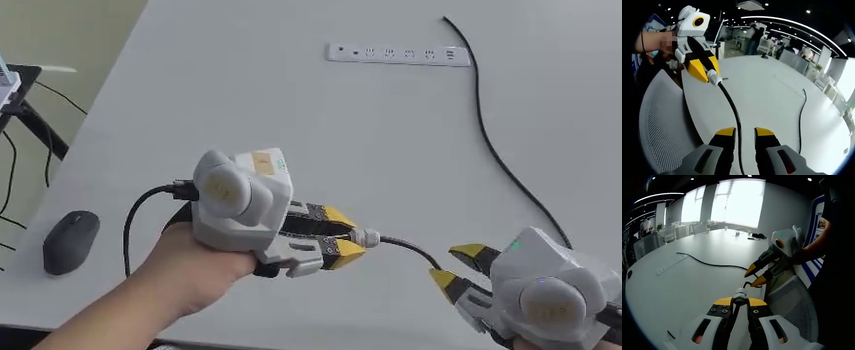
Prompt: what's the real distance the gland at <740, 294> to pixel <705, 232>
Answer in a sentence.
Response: Taking depth into account, the gland at <740, 294> and pixel <705, 232> are 60.2 inches apart.

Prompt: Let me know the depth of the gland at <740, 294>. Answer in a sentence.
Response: The range from the camera to the gland at <740, 294> is 4.5 inches.

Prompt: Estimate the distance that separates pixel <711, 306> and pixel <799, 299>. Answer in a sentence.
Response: Pixel <711, 306> and pixel <799, 299> are 12.5 inches apart.

